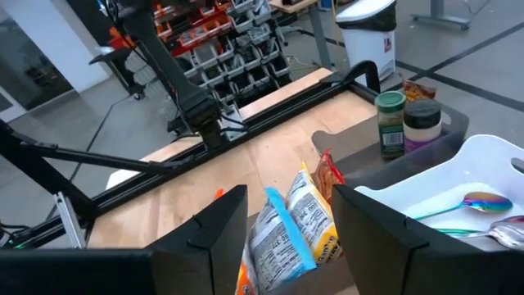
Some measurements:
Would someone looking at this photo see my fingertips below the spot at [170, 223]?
No
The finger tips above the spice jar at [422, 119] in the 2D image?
No
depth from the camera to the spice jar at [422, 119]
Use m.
Around 0.351m
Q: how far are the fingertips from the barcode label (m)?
Around 0.372m
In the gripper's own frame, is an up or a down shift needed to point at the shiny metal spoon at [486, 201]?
Down
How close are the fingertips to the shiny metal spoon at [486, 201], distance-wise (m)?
Around 0.350m
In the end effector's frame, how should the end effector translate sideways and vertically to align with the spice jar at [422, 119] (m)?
Right 0.202m and down 0.030m
